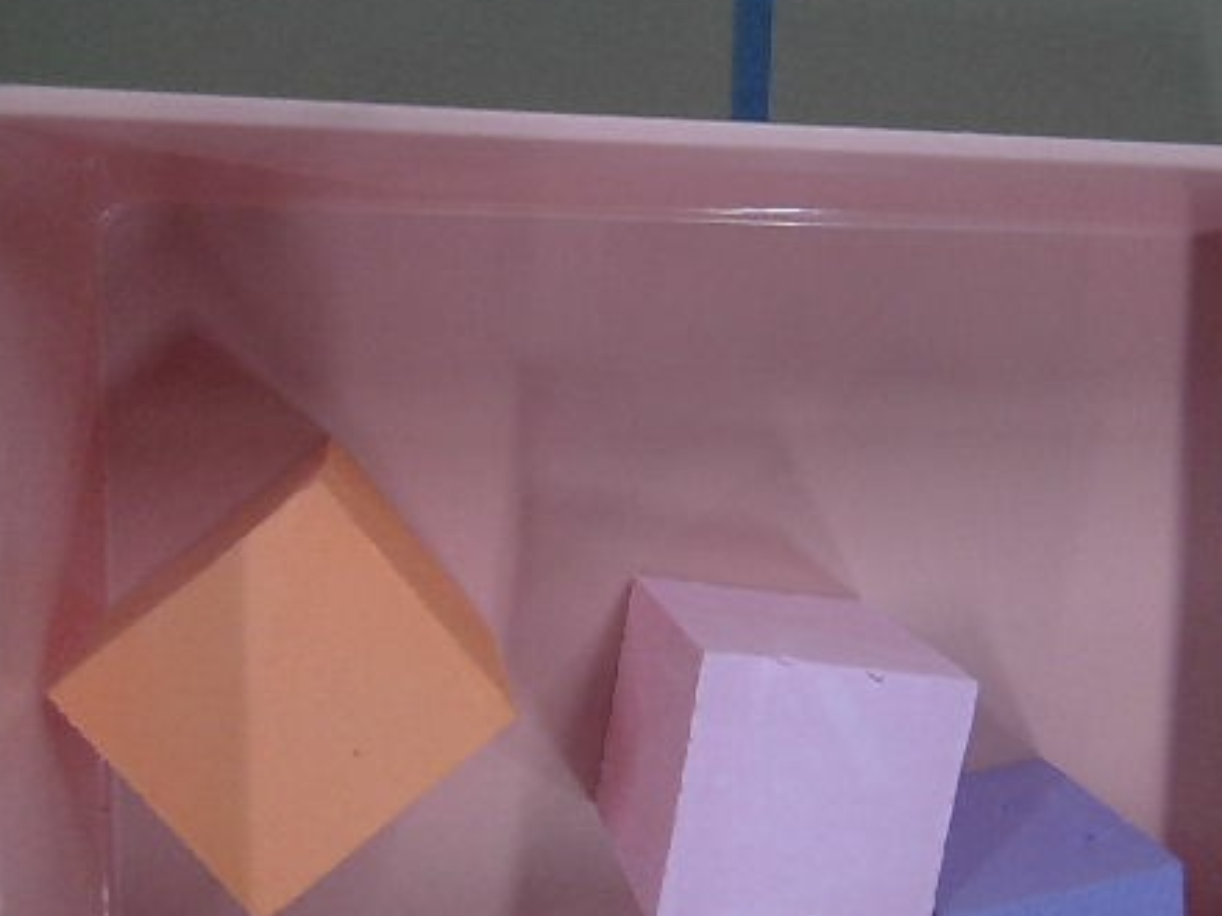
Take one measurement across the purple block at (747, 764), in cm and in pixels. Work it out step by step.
Actual span ≈ 8.1 cm
Opposite edges: (609, 743), (950, 797)
Span in pixels = sqrt((950 - 609)^2 + (797 - 743)^2) = 345 px
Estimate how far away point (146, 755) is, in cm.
24.1
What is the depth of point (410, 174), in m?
0.254
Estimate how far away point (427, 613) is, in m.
0.250
